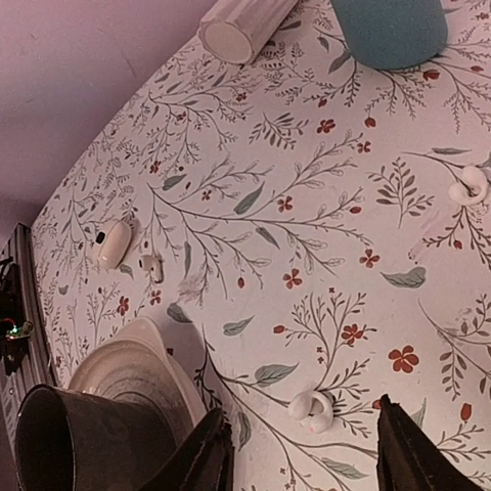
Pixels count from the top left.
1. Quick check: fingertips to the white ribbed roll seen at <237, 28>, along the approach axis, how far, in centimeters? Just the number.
33.5
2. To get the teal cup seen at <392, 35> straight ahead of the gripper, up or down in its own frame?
up
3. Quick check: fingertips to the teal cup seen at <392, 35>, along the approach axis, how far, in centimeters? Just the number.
23.0
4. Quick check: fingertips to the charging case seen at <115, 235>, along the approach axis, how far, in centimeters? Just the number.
22.9
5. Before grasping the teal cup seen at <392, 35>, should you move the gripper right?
yep
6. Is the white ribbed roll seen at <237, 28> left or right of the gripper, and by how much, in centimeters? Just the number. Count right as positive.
-6.7
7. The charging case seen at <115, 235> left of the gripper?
yep
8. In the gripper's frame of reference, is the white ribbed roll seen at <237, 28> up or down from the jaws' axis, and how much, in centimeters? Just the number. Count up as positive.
16.1
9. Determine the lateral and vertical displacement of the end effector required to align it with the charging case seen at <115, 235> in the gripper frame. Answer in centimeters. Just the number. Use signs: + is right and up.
(-18.5, -4.1)
